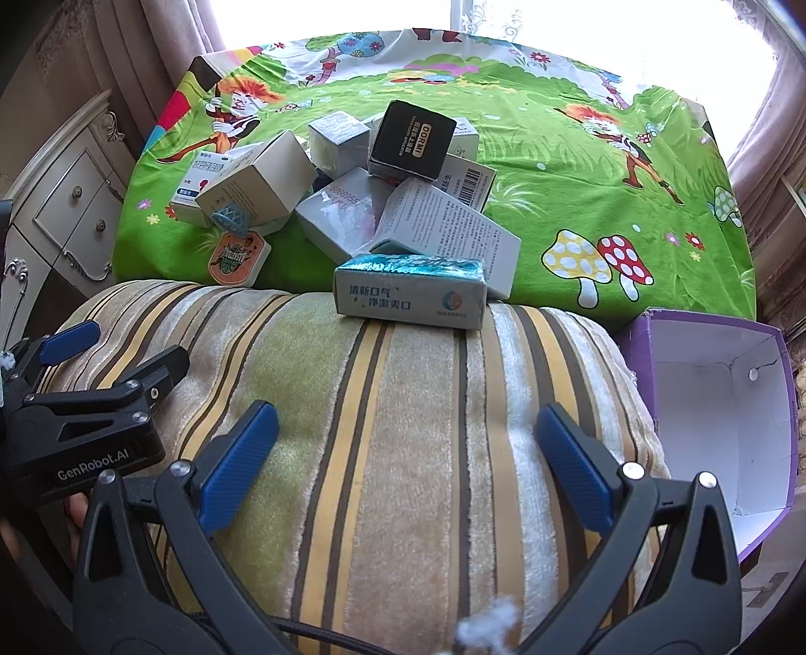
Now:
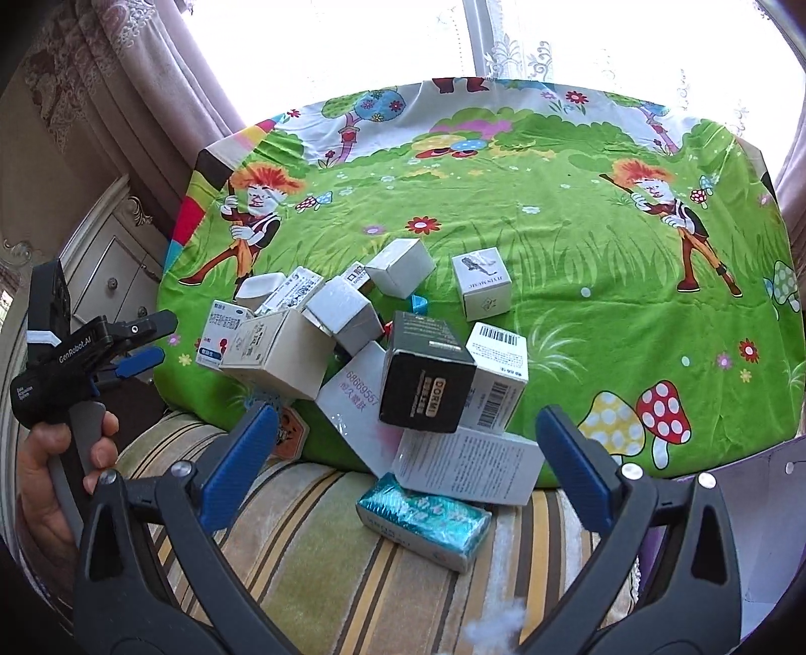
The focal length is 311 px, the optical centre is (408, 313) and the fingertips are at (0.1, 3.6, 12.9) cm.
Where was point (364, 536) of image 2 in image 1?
[342, 325]
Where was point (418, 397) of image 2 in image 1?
[407, 138]
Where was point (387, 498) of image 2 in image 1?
[373, 257]
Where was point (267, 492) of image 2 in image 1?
[224, 308]
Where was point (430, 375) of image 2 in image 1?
[419, 121]
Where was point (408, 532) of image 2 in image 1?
[402, 281]
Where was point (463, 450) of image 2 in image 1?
[446, 213]
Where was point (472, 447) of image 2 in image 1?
[454, 213]
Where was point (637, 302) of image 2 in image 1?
[587, 181]
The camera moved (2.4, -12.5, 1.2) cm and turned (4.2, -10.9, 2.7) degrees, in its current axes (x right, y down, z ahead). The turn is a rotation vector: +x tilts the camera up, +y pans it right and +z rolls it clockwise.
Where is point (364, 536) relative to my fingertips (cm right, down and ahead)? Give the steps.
Match in image 1: (342, 325)
Lens distortion: too large to triangulate
Depth by eye ≈ 14.9 cm
Right of the camera ≈ -2.6 cm
Down from the camera ≈ 13.3 cm
From the fingertips = (right, down, depth) - fingertips = (-2.6, 13.3, 14.9) - (0.1, 3.6, 12.9) = (-2.7, 9.7, 2.0) cm
If I closed now, would that point be between the fingertips? no
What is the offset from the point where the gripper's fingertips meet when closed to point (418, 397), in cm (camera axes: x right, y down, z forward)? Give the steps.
Match in image 1: (407, 138)
Lens distortion: too large to triangulate
Depth by eye ≈ 13.8 cm
Right of the camera ≈ 0.5 cm
Down from the camera ≈ 3.9 cm
From the fingertips = (right, down, depth) - fingertips = (0.5, 3.9, 13.8) - (0.1, 3.6, 12.9) = (0.4, 0.3, 0.9) cm
If I closed now, would that point be between the fingertips? maybe
